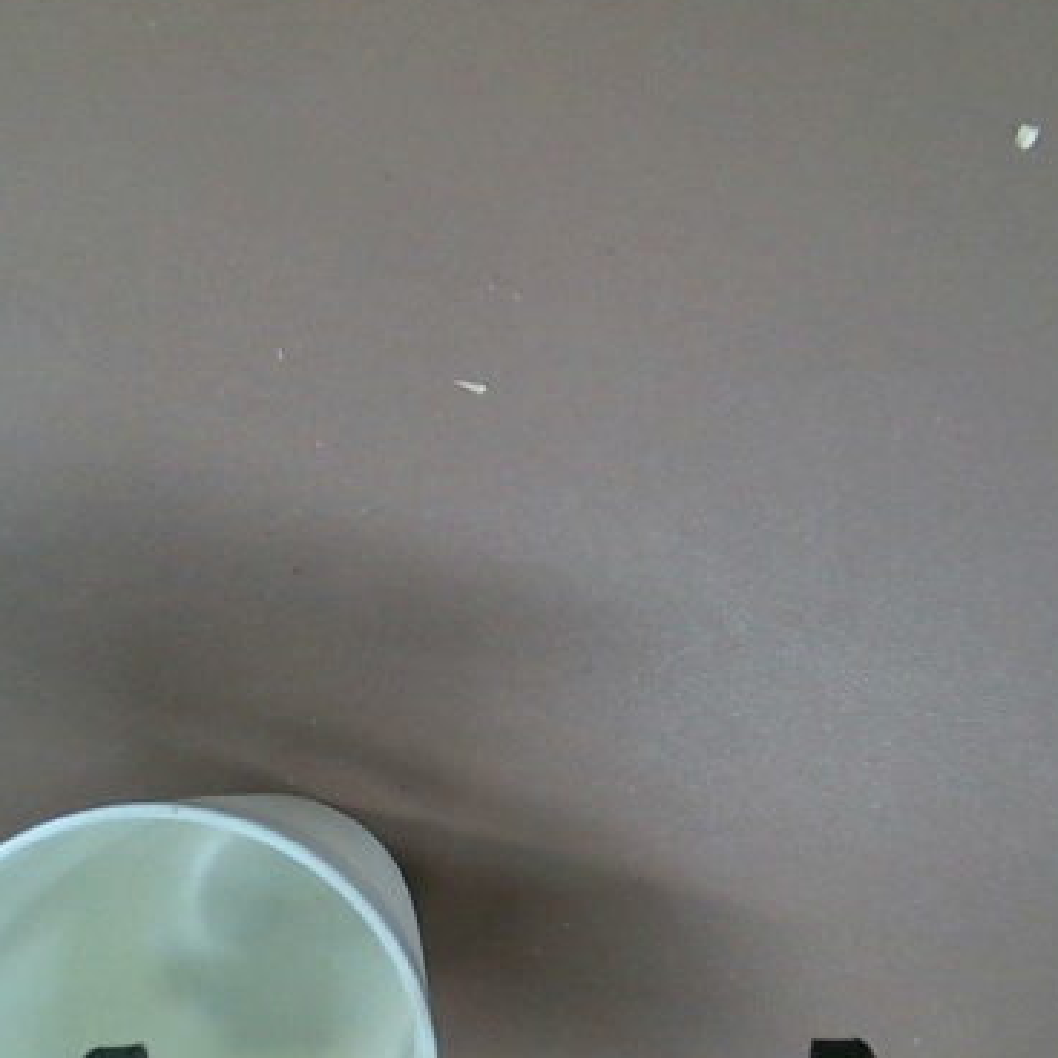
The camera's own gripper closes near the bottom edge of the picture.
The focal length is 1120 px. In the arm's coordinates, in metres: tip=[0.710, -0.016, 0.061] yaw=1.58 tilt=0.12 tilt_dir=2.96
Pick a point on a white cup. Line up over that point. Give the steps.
White cup: pixel (231, 935)
Spot straight below the gripper: (490, 948)
Gap right in the picture ~ -0.052 m
Gap up in the picture ~ 0.004 m
Picture right, in the arm's axes = (cos(yaw), sin(yaw)) = (cos(1.58), sin(1.58)) = (-0.009, 1.000)
Picture up, in the arm's axes = (-sin(yaw), cos(yaw)) = (-1.000, -0.009)
Move = gap right * picture right + gap up * picture up = -0.052 * (-0.009, 1.000) + 0.004 * (-1.000, -0.009) = (-0.004, -0.052) m
New position = tip + move = (0.710, -0.016) + (-0.004, -0.052) = (0.706, -0.068) m
Length of the move = sqrt((-0.004)**2 + (-0.052)**2) = 0.052 m
Lined up before moving (within 0.02 m)? 0.052 >= 0.02, so no
